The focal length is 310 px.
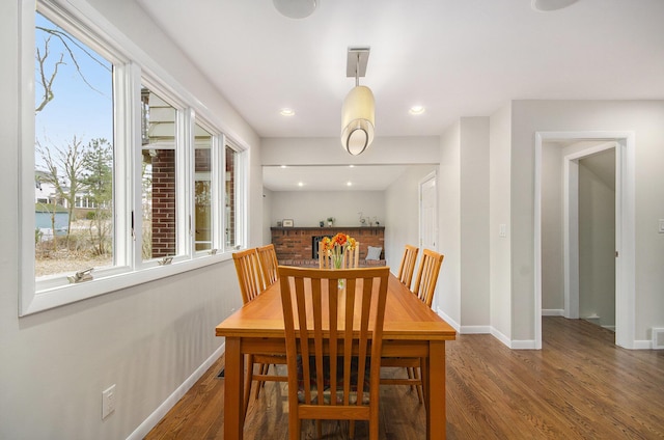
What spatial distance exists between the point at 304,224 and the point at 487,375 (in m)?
7.13

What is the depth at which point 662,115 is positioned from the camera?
9.41 ft

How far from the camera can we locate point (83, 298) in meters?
1.24

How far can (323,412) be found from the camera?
49.3 inches

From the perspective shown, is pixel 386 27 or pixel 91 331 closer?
pixel 91 331

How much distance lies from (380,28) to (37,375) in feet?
7.33

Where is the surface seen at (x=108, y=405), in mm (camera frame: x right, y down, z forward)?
(-1020, 845, 1398)

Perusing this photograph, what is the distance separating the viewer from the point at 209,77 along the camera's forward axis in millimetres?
2404

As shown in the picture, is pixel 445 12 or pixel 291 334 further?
pixel 445 12

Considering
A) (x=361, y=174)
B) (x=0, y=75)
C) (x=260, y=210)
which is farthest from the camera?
(x=361, y=174)

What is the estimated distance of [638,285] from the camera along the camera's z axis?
284 centimetres

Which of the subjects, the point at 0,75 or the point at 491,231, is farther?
the point at 491,231

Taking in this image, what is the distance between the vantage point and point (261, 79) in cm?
242

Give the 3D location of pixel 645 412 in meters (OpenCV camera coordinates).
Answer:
(1.93, 1.19, 1.89)

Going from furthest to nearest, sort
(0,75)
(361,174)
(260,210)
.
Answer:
(361,174) > (260,210) > (0,75)

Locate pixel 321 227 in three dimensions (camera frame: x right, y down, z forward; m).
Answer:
(-0.31, 0.22, 8.83)

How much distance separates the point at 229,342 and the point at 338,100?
2267 mm

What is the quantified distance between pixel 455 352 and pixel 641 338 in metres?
1.75

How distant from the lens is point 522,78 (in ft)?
7.94

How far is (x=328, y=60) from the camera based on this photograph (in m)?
2.14

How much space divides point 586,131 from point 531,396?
243cm

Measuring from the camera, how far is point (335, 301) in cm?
113

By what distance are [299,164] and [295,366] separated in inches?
123
